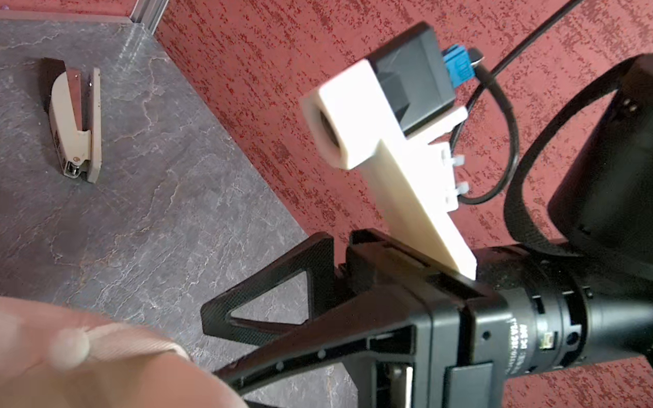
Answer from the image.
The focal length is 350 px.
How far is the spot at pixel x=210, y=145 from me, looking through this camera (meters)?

About 0.553 meters

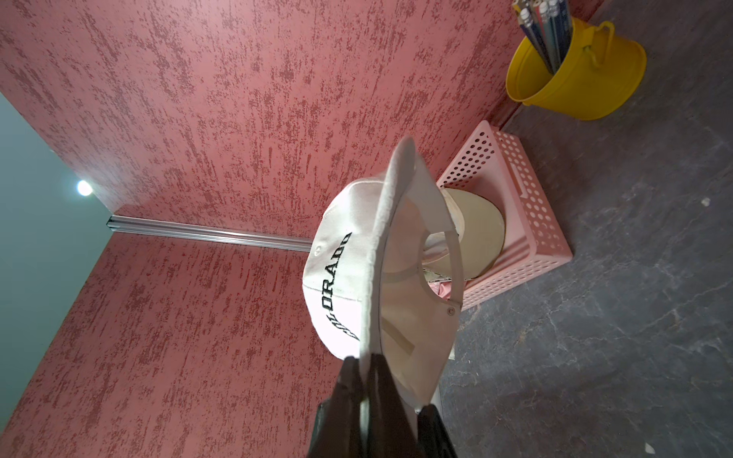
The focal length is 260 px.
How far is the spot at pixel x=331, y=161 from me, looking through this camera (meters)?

About 0.619 meters

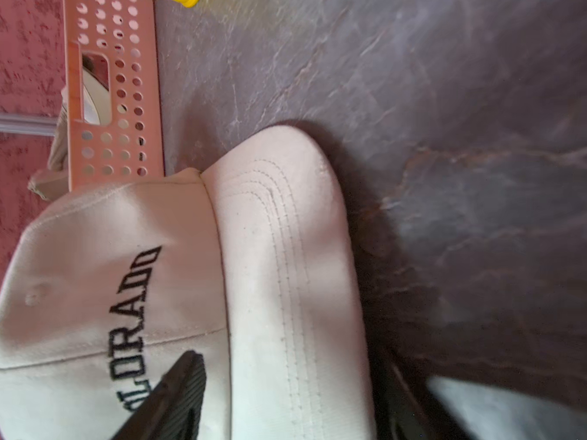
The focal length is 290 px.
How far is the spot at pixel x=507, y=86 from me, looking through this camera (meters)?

About 0.068 meters

